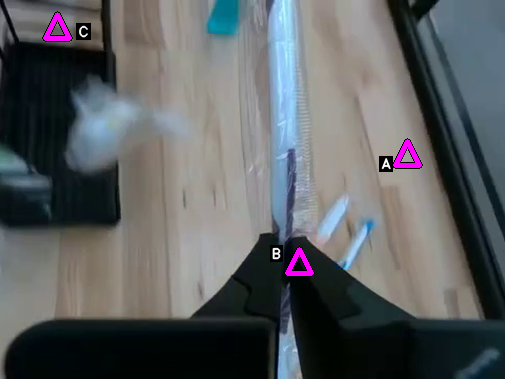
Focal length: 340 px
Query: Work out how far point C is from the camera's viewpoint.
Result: 12.0in.
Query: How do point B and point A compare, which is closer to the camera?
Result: Point B.
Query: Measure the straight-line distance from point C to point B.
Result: 13.1in.
